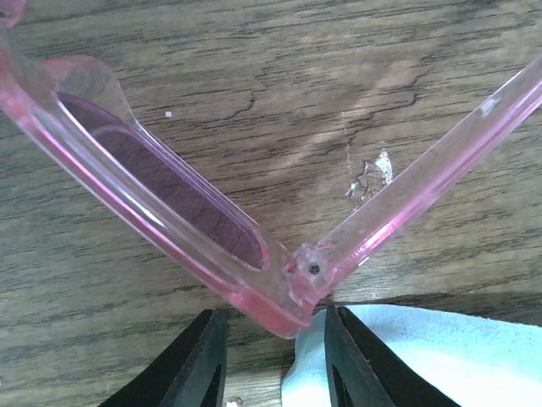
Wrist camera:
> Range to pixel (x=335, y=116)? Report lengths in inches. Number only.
3.6
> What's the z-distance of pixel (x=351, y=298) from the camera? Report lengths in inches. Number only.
3.9
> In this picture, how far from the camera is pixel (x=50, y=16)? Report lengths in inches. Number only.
3.2
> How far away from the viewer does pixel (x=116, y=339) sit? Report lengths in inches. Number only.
3.8
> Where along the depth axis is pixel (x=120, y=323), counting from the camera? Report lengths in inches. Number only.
3.7
